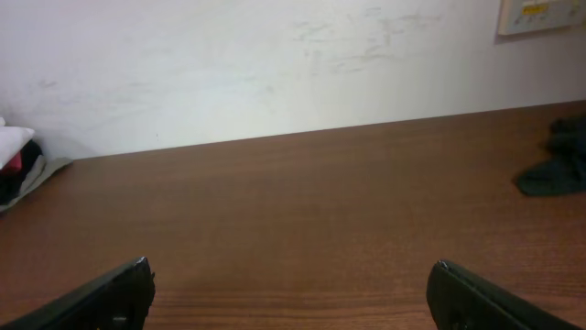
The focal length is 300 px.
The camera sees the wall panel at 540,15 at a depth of 49.7 centimeters.
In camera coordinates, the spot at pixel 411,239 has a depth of 32.6 centimeters.
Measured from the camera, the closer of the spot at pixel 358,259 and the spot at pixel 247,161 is the spot at pixel 358,259.
